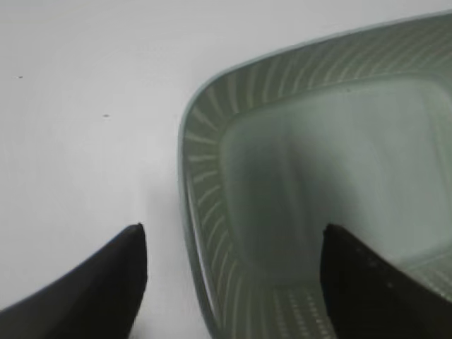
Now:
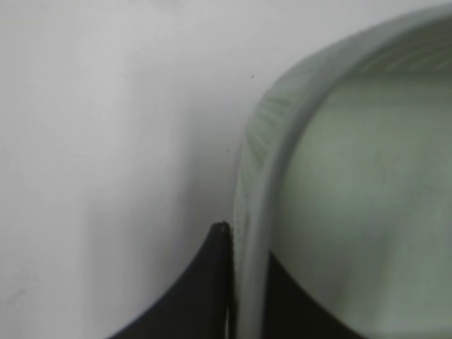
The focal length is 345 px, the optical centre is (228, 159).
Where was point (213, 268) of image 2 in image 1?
on the gripper
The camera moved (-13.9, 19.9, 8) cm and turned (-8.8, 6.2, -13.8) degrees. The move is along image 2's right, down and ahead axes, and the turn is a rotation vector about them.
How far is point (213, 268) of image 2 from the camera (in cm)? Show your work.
In image 1: it moves with the camera, so can't triangulate
Depth by eye ≈ 8.8 cm
